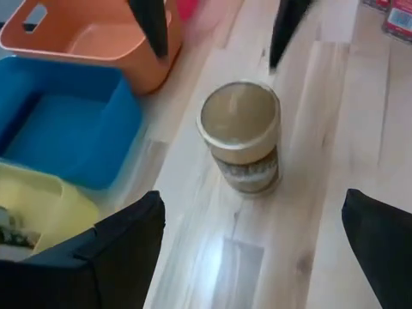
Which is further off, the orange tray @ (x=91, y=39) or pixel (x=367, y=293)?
orange tray @ (x=91, y=39)
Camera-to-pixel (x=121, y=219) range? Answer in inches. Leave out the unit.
3.2
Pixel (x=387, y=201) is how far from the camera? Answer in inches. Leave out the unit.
9.6
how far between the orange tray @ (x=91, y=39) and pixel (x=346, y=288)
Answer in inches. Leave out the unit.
18.4
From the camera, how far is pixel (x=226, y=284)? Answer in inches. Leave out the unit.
9.8
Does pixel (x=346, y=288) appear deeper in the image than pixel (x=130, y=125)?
No
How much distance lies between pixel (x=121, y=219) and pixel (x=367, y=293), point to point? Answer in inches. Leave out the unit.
9.0
